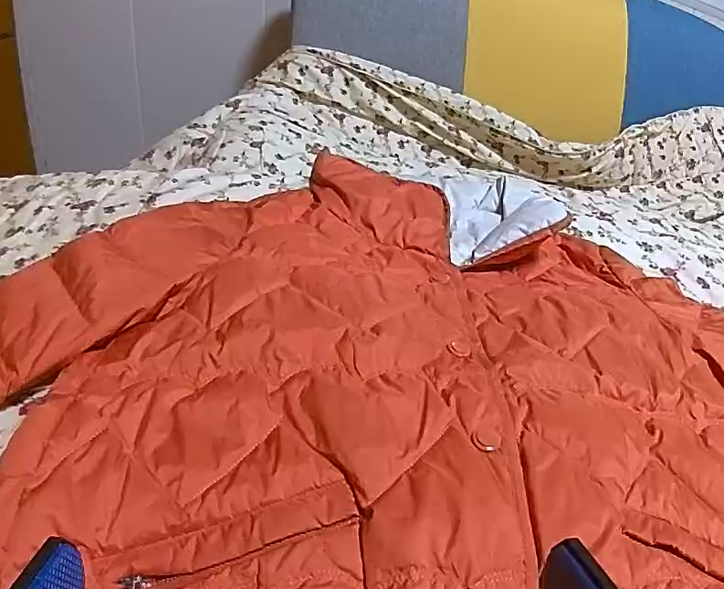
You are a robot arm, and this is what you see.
(1) i need the depth for the orange jacket at <362, 473>
Solution: I'd say 10.6 inches.
(2) How far away does pixel <322, 127> sit from the point where this was shot?
Solution: I'd estimate 42.7 inches.
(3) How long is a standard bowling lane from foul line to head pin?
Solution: It is 60 feet, or about 18.3 metres, from the foul line to the head pin.
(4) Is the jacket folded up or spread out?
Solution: The jacket is spread out flat.
(5) Pixel <345, 517> nearer to the lens than pixel <208, 68>? Yes or no?
Solution: Yes
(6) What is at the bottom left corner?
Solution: It is a gripper finger with a blue textured pad.
(7) Say the depth of pixel <435, 73>.
Solution: 45.9 inches from the camera.
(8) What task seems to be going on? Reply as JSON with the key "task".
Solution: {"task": "handling a jacket laid out on a bed, perhaps to fold it"}
